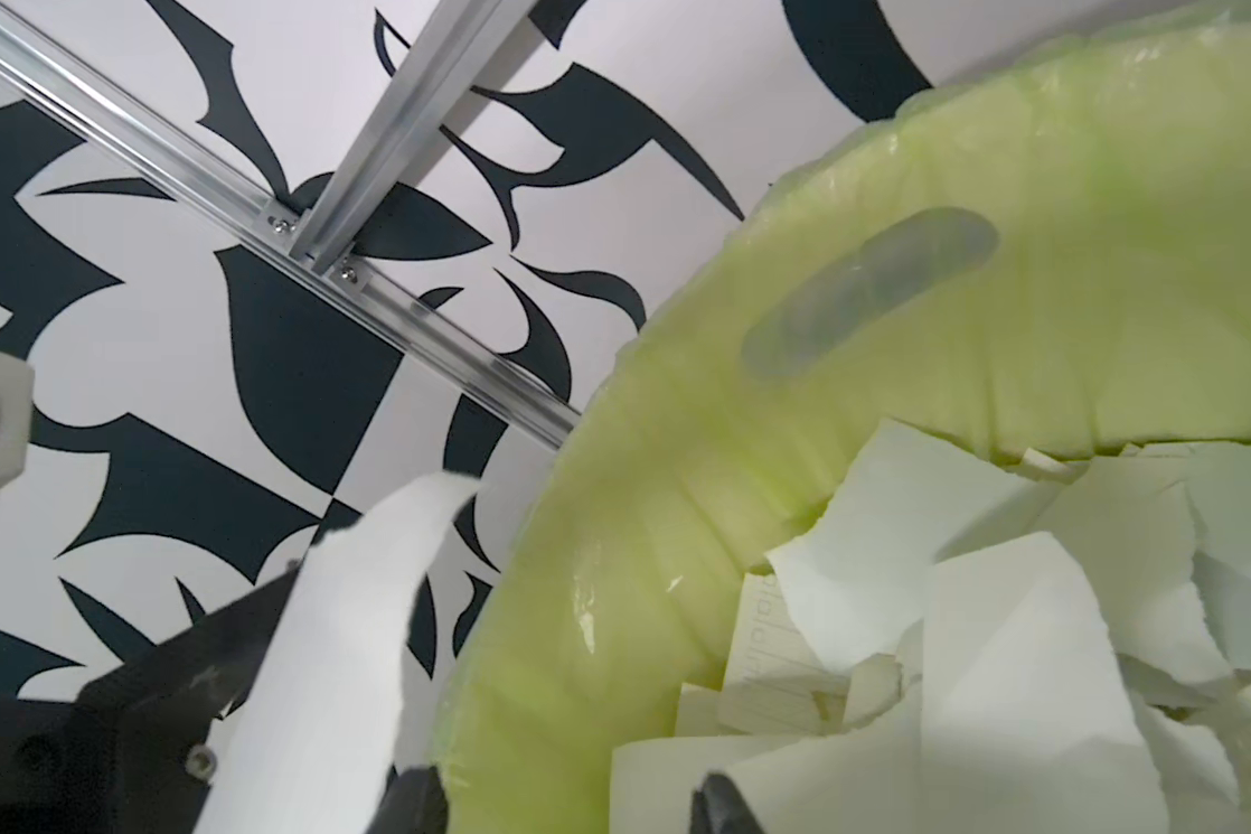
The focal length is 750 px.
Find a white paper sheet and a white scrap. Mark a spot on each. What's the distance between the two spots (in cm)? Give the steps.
White paper sheet: pixel (920, 493), depth: about 25.5 cm
White scrap: pixel (1040, 833), depth: about 18.5 cm
Offset across the image: about 6.8 cm
Depth offset = 25.5 - 18.5 = 7.0 cm
Straight-line distance = sqrt(offset across the image^2 + depth offset^2) = sqrt(6.8^2 + 7.0^2) = 9.8 cm
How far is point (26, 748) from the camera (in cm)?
13.1
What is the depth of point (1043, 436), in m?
0.249
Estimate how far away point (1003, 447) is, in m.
0.257
